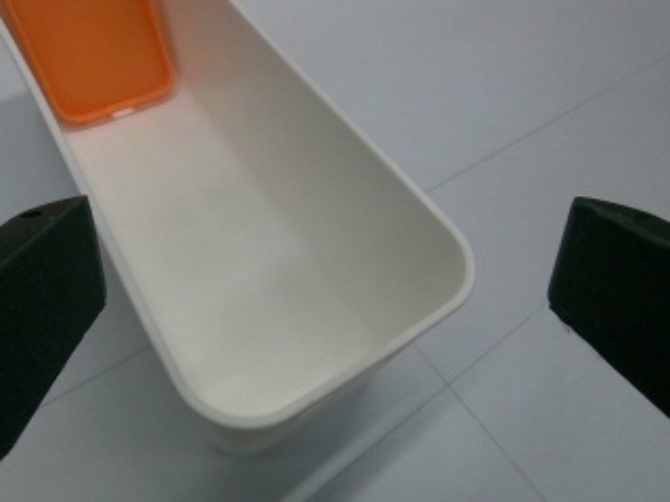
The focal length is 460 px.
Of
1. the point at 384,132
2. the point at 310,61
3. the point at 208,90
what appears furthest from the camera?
the point at 310,61

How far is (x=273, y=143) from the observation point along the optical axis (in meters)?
0.225

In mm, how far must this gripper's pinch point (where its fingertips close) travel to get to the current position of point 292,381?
119

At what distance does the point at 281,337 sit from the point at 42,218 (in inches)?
6.05

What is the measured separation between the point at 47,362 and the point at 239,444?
9.9 centimetres

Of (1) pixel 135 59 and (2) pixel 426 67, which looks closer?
(1) pixel 135 59

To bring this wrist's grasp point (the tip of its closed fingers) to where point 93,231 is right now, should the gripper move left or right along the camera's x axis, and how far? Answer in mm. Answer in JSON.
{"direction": "left", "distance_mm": 42}

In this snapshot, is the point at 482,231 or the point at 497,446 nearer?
the point at 497,446

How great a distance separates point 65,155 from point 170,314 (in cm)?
10.0

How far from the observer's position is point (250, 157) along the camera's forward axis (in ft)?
0.835

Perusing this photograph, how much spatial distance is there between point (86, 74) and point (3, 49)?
0.093m

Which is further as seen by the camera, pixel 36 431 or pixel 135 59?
pixel 135 59

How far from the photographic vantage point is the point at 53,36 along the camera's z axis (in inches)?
9.24

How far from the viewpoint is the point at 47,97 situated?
244mm

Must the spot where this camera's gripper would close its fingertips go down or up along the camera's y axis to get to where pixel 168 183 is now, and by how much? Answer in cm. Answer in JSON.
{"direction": "up", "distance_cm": 3.4}

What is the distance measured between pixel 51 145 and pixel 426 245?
0.743 ft

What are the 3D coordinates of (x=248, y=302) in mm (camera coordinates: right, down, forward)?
(-44, 25, 223)

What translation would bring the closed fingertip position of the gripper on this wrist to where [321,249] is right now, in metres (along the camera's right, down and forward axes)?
(-0.003, 0.004, 0.125)

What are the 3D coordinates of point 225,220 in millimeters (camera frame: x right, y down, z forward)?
(-61, -17, 246)

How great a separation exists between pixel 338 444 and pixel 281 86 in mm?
157

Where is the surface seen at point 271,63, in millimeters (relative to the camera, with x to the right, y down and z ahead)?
(-28, -80, 193)

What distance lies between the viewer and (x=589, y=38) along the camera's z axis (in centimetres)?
41.3

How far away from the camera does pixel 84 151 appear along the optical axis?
25.2cm

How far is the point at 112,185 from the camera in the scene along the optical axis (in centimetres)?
24.3

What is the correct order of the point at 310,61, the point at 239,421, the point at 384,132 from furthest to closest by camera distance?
the point at 310,61
the point at 384,132
the point at 239,421

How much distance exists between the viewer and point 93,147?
10.02 inches

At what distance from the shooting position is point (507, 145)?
32.1 centimetres
